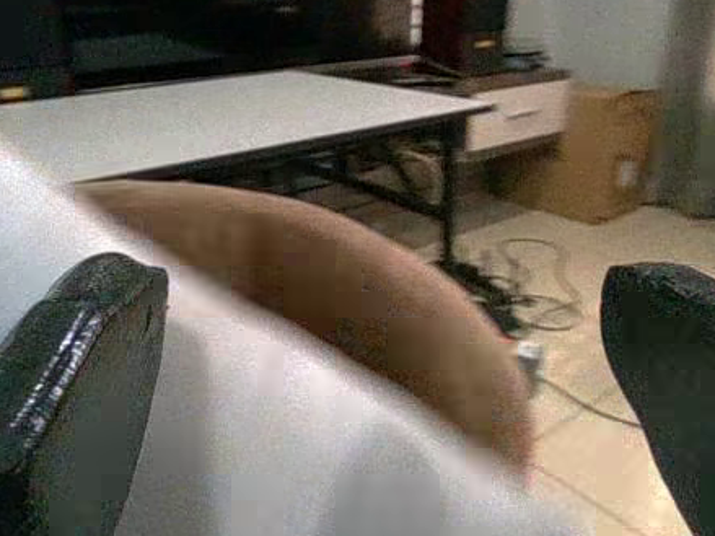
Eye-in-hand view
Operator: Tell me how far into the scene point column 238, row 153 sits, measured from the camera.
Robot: ~876 millimeters
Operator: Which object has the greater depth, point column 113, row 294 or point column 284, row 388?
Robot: point column 284, row 388
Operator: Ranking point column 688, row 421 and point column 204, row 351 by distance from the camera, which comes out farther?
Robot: point column 204, row 351
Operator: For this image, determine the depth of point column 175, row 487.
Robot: ~100 millimeters
